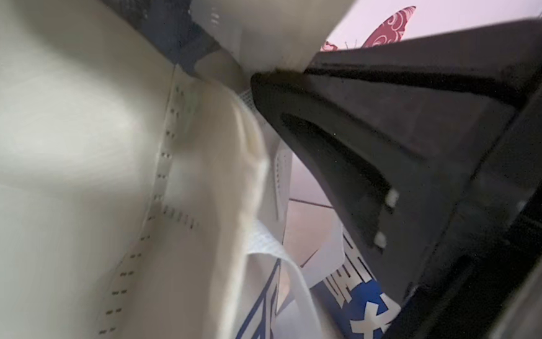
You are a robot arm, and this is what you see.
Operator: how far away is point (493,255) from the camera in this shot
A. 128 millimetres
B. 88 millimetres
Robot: B
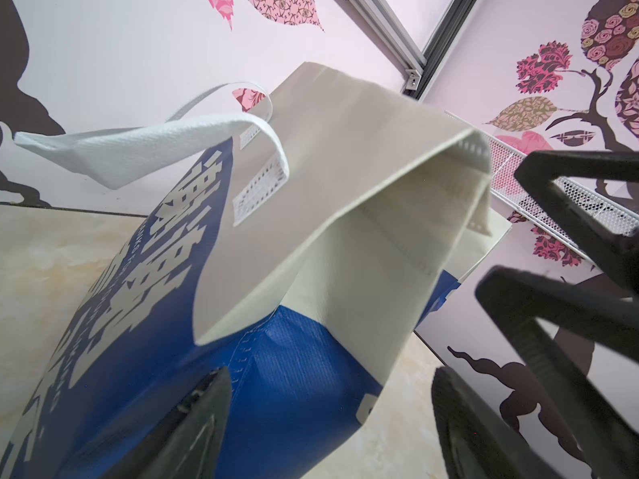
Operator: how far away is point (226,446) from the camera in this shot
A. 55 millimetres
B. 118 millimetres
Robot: B
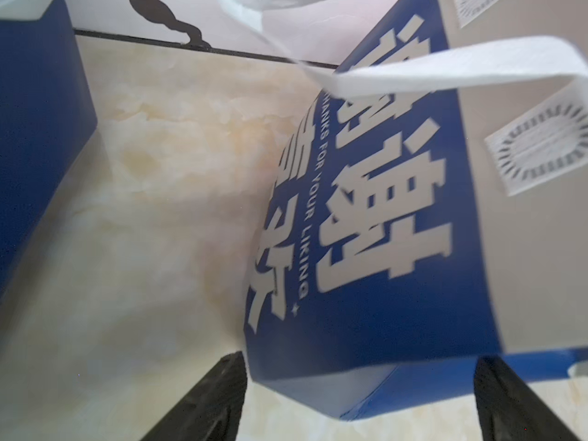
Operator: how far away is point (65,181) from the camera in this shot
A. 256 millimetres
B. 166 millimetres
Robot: A
